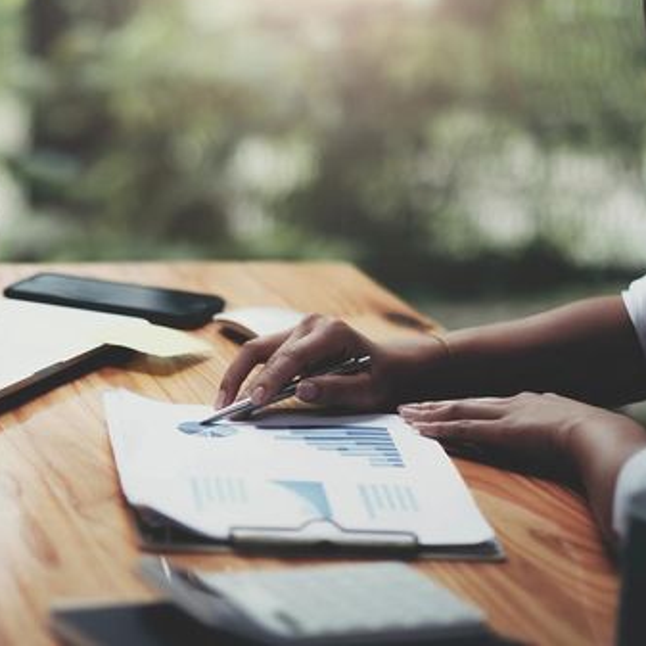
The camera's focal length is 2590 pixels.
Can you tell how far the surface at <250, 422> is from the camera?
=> 1.65m
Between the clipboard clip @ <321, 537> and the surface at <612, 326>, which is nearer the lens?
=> The clipboard clip @ <321, 537>
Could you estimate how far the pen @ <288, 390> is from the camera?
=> 1.68m
